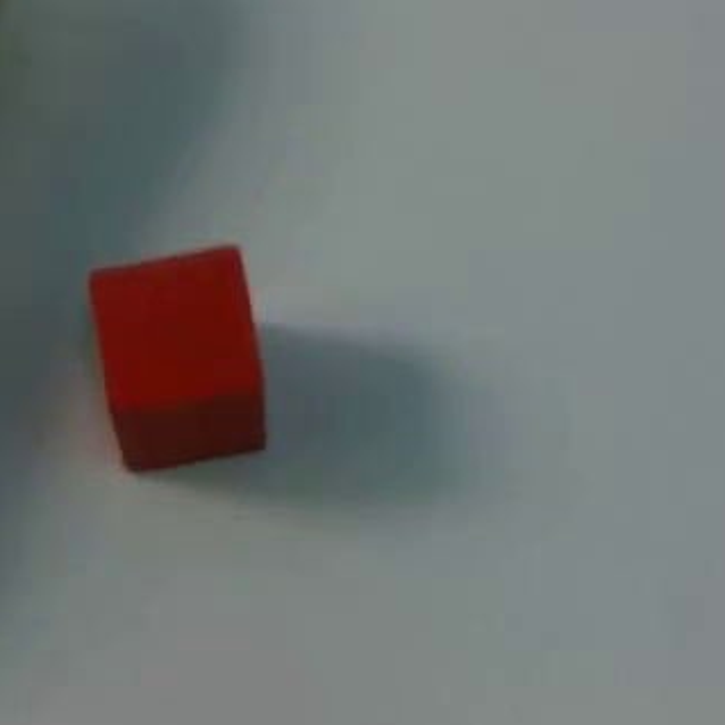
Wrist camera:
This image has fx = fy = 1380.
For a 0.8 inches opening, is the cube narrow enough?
No.
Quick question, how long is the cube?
2.7 inches.
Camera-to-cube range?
16.5 inches.
